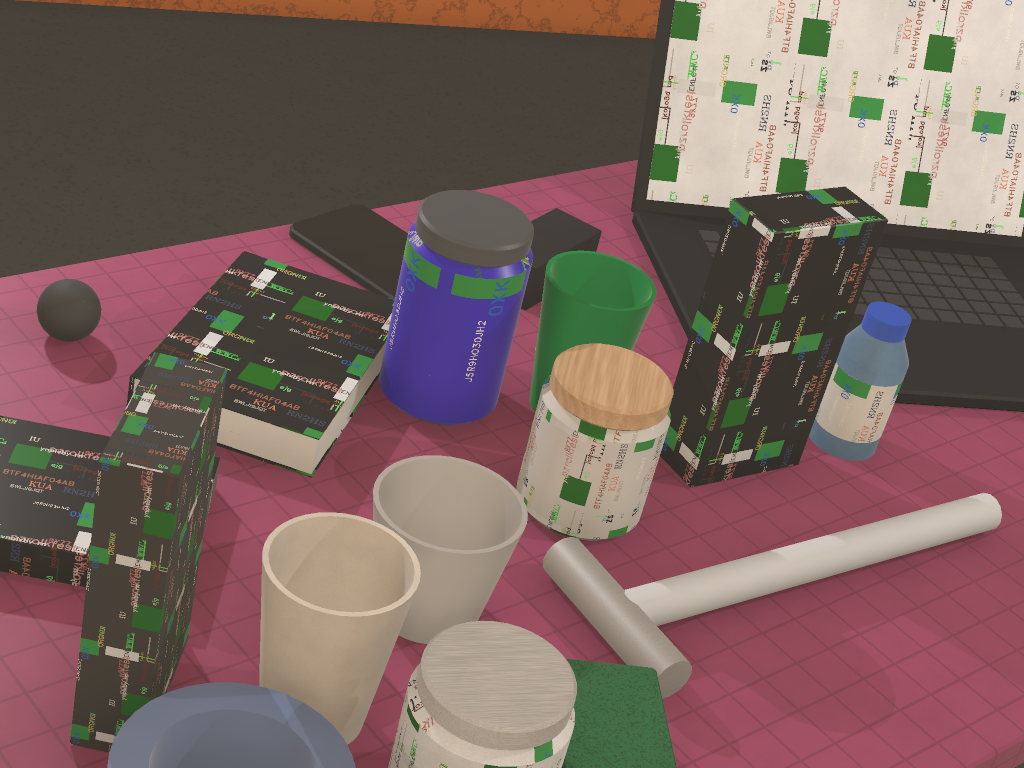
Camera distance of the box at (146,544)?
I'd estimate 31.1 in.
Does the camera see pixel (873,111) from a shorter distance than pixel (152,541)?
no
Work out how far the laptop at (865,129) is from the cup at (449,520).
Around 25.0 in, point to point.
Need depth of pixel (171,301) from the camera.
47.4 in or so.
